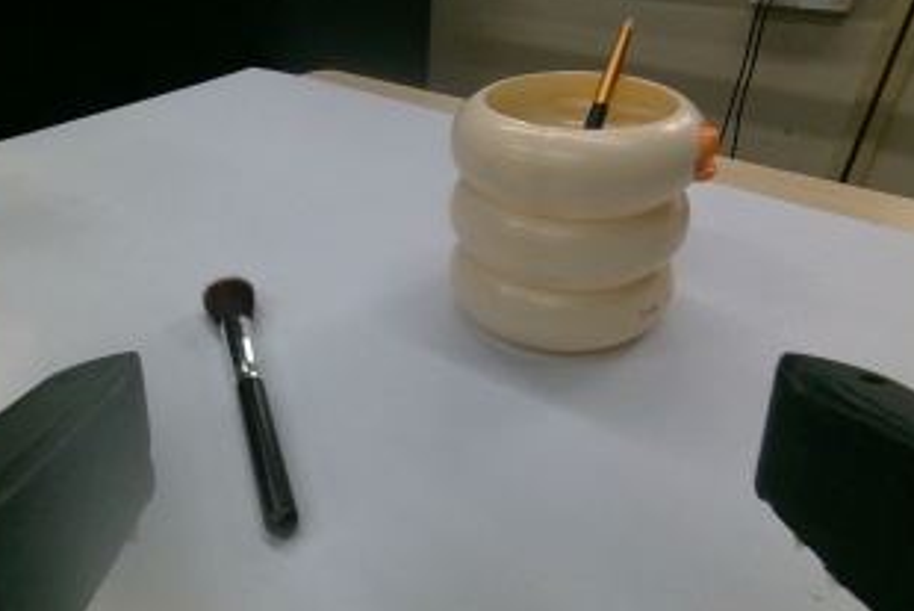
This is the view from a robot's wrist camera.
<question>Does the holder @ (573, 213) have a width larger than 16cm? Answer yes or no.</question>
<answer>no</answer>
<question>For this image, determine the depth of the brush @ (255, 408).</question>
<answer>The depth is 24.7cm.</answer>
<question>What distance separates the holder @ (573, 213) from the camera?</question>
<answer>Somewhere near 23.8cm.</answer>
